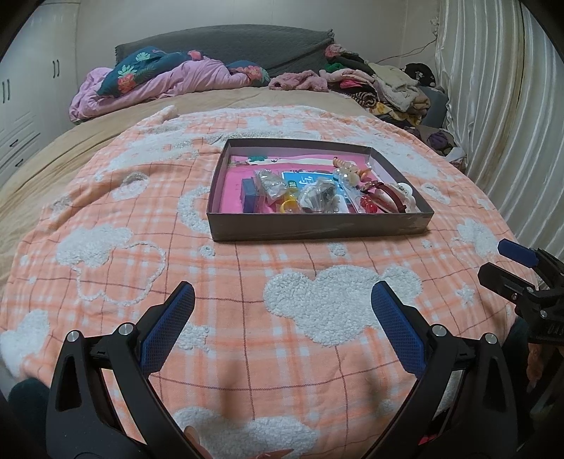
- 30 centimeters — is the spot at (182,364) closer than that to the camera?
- yes
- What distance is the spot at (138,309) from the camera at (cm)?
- Maybe 16 centimeters.
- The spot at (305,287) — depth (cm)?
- Depth: 21 centimeters.
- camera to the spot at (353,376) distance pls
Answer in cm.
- That's 14 centimeters.
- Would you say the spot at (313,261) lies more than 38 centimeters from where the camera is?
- no
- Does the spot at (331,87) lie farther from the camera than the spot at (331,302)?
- yes
